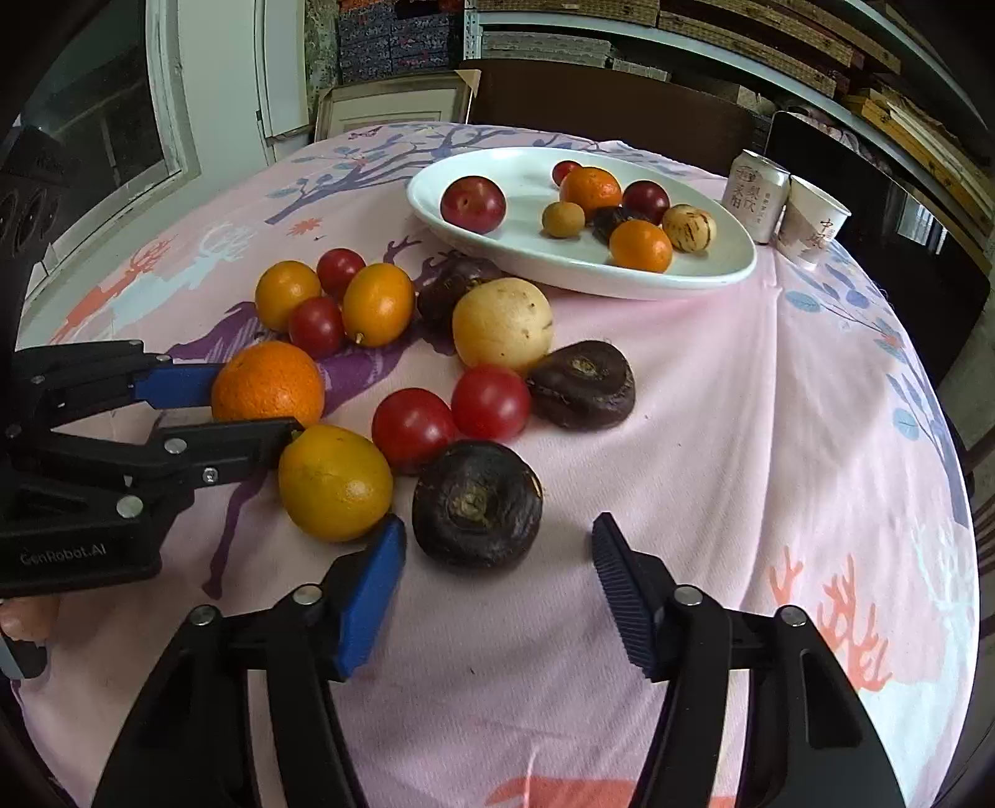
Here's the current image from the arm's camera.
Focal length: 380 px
farther from viewpoint the white plate vs the dark fruit located at (478,500) - The white plate
required jaw opening for the dark fruit located at (478,500) - 3.9 centimetres
the big mandarin located at (271,380) observed depth - 11.3 centimetres
